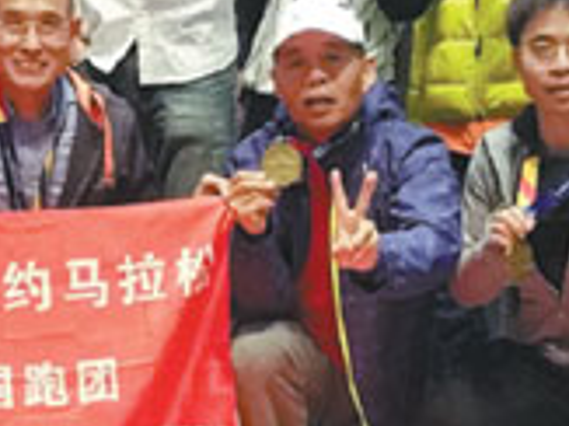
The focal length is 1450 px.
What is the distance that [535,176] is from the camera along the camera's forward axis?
3737 mm

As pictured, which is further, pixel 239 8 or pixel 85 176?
pixel 239 8

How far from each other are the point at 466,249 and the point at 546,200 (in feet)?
0.76

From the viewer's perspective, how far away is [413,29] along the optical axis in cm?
426

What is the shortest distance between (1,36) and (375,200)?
3.47 feet

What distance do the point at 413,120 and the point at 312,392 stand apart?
884mm

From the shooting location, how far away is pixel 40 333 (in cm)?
366

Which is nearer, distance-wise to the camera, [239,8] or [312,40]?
[312,40]

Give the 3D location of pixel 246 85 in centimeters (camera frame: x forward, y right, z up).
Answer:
(433, -12, 38)

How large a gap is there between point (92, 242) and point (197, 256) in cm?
27

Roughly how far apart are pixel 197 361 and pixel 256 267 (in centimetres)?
29

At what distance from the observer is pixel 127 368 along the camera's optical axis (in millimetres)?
3702

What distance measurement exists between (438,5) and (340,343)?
1021mm

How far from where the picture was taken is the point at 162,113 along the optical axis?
4057 mm

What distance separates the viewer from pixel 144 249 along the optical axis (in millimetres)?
3708

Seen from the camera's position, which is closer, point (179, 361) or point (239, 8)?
point (179, 361)

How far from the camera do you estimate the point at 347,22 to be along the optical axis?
374 centimetres

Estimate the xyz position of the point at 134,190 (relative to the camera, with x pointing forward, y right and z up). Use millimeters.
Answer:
(3901, -406, 61)

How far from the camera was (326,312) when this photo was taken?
3.85m

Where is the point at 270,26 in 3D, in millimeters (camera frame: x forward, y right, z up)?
(4245, -42, 547)

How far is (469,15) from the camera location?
412cm
